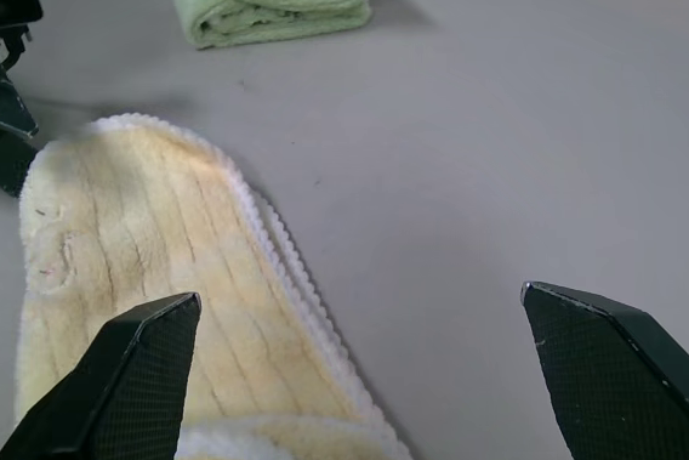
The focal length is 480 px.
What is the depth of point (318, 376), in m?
0.17
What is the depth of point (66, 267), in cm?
20.3
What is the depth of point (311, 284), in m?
0.20
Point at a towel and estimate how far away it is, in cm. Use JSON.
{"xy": [217, 15], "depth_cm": 33.8}
